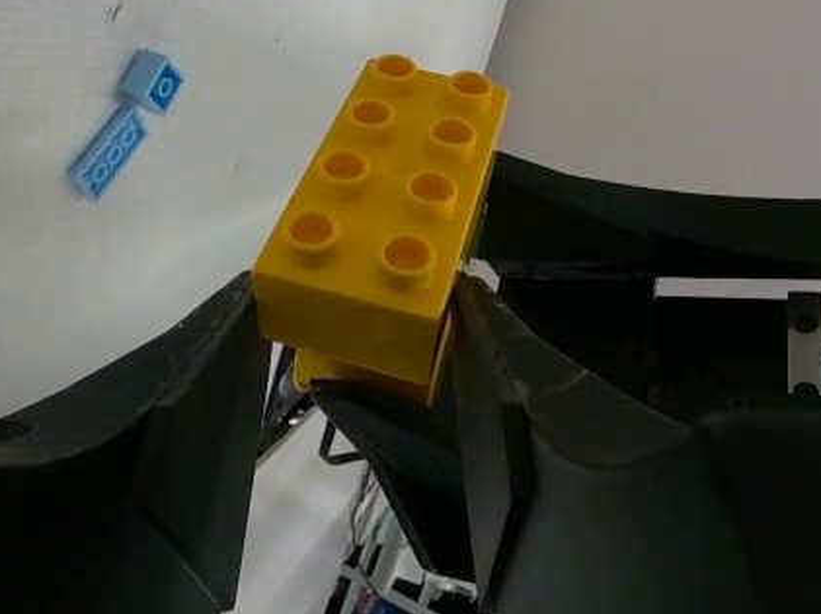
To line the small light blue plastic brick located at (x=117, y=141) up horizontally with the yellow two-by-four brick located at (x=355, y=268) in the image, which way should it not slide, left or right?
Left.

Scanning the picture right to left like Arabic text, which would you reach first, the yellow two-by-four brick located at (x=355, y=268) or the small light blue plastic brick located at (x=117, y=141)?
The yellow two-by-four brick.

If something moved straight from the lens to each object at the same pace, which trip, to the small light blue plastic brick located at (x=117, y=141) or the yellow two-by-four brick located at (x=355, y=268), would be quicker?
The yellow two-by-four brick.

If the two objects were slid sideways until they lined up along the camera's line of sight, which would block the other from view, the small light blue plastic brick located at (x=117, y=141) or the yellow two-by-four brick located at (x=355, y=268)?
The yellow two-by-four brick.

